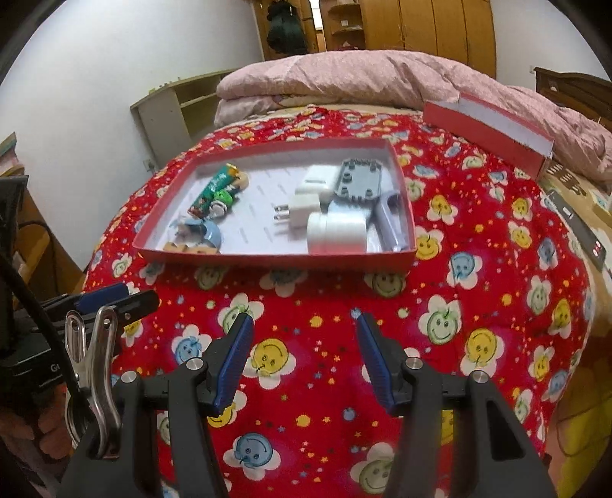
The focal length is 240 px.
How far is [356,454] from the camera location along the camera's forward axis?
0.110 m

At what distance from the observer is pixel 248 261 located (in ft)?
0.617

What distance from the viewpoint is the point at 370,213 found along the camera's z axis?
207 mm

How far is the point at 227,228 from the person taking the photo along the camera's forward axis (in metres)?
0.241

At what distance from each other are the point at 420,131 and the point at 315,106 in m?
0.264

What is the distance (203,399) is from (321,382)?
102 mm

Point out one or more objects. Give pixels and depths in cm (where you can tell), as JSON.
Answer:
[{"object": "white plug adapter", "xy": [306, 199], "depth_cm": 20.9}, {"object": "green tube", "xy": [214, 188], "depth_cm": 25.8}, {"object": "red box lid", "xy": [493, 122]}, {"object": "white cylinder", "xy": [337, 231], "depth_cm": 16.7}, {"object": "power strip", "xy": [574, 226]}, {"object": "shallow red box", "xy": [275, 261], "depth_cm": 18.1}]

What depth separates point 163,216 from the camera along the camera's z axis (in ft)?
0.849

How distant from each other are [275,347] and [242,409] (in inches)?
2.12

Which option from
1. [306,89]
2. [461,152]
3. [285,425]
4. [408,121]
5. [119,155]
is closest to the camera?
[285,425]

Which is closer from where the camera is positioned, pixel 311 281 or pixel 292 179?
pixel 311 281

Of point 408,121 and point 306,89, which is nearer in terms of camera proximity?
point 408,121

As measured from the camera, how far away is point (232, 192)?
0.263 meters

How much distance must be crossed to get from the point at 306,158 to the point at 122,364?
1.066ft

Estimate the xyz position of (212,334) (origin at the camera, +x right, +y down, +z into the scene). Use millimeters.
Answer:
(-78, 64, 177)

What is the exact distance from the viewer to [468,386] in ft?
0.193

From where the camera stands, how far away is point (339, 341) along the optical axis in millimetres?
160

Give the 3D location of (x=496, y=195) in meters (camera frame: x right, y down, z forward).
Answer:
(0.202, -0.065, 0.183)
